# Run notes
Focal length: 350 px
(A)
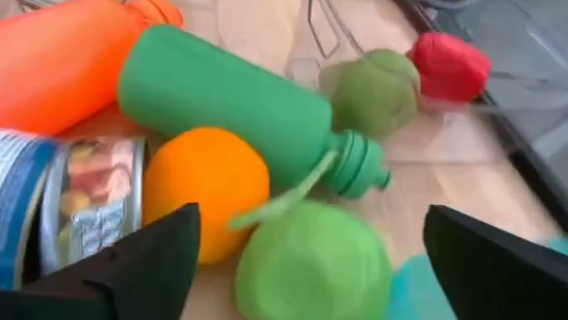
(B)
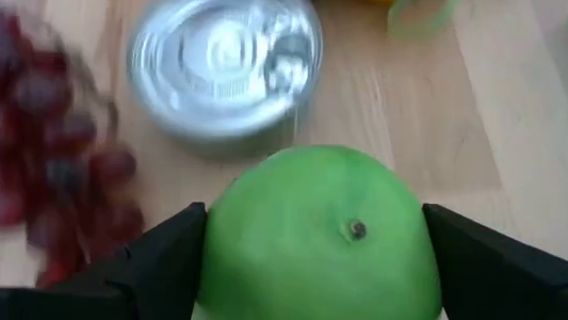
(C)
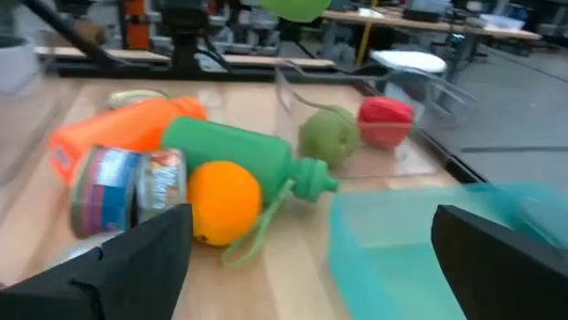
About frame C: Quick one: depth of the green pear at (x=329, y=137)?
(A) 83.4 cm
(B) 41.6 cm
B
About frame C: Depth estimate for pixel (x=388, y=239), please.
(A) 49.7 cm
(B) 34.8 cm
B
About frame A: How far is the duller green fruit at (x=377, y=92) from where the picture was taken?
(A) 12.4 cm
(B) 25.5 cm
B
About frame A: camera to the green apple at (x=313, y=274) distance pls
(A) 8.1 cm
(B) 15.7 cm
B
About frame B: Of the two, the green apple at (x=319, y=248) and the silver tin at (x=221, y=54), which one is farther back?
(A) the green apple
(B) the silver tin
B
